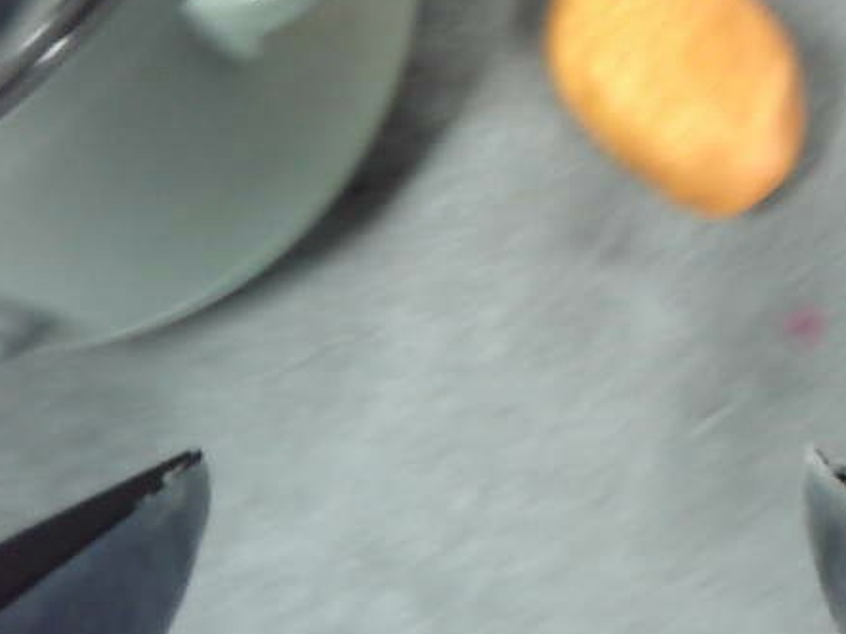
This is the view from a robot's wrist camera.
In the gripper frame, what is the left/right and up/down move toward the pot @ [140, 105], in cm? 8.9 cm left, 4.4 cm up
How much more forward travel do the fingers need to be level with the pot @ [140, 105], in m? 0.090 m
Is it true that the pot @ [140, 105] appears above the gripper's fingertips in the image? yes
